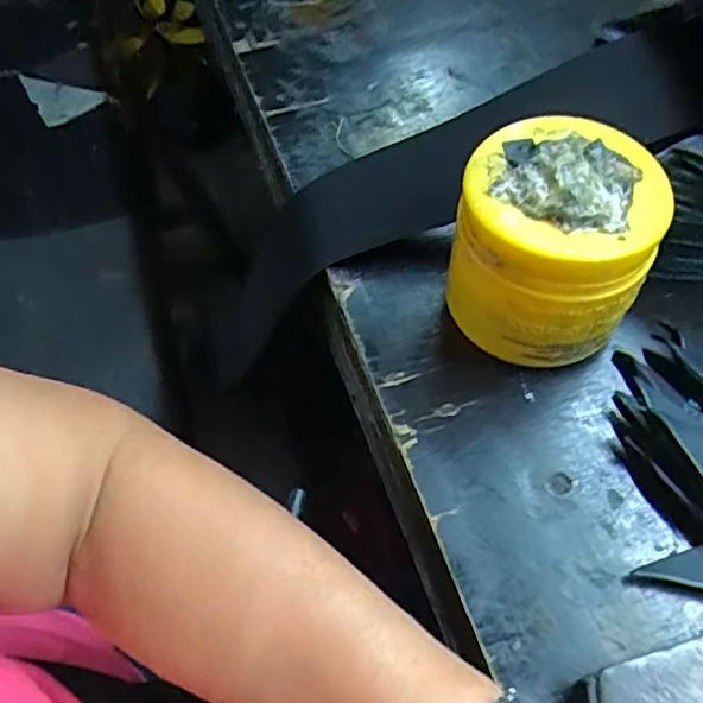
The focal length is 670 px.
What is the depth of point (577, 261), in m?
0.29
